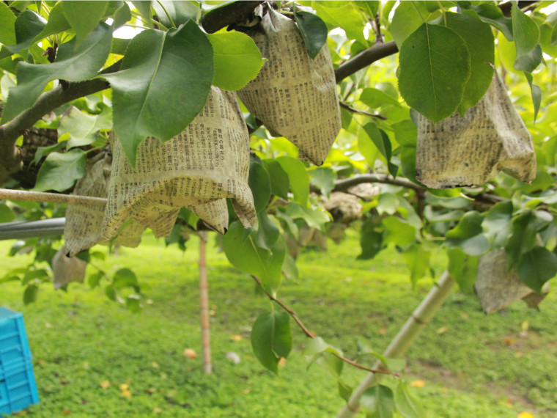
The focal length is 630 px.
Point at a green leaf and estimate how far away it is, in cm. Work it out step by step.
Location: (158, 84)
Edge pixels: (123, 147), (196, 26)
Apparent size = sqrt((196 - 123)^2 + (147 - 26)^2) = 141 px
Physical size: about 12.4 cm
Depth = focal length * physical size / apparent size = 630 * 12.4 / 141 = 55.4 cm
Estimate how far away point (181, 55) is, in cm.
56.2
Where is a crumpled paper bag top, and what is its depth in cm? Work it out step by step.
Location: (293, 87)
Edge pixels: (261, 6), (321, 163)
Apparent size = sqrt((321 - 261)^2 + (163 - 6)^2) = 168 px
Physical size: about 18.9 cm
Depth = focal length * physical size / apparent size = 630 * 18.9 / 168 = 70.9 cm
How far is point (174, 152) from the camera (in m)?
0.598
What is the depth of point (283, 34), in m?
0.705
